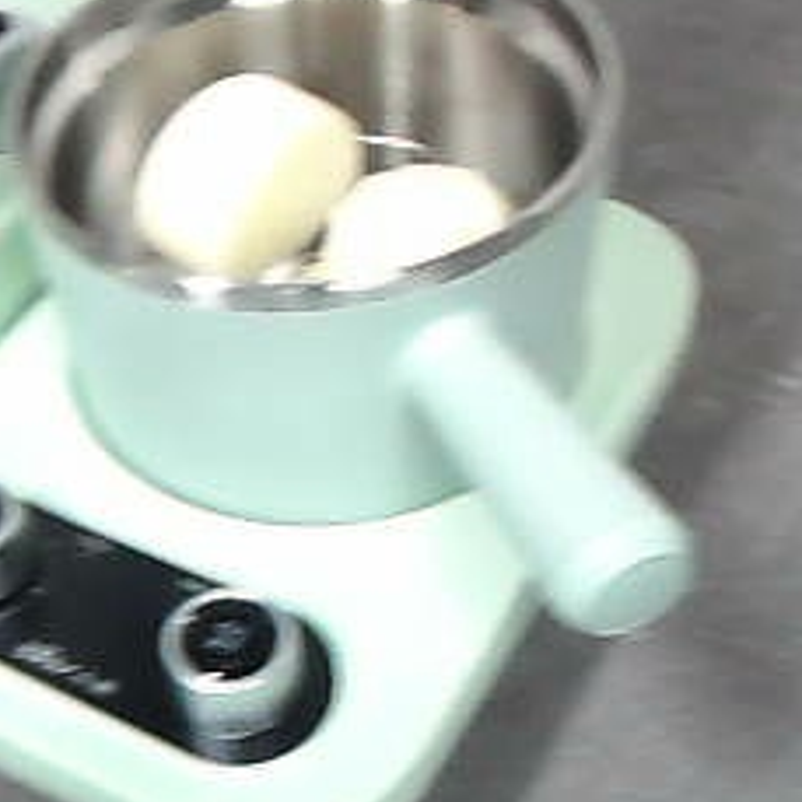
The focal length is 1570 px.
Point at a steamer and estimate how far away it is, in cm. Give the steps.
Pixel: (302, 243)
Edge pixels: (70, 336), (586, 261)
Apparent span = sqrt((586 - 70)**2 + (336 - 261)**2) = 521 px
Physical span ~ 13.2 cm
Distance from the camera = focal length * physical span / apparent span = 1570 * 13.2 / 521 = 39.8 cm
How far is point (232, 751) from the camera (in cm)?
38.7
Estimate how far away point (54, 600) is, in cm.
42.2
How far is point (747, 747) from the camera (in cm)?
43.4
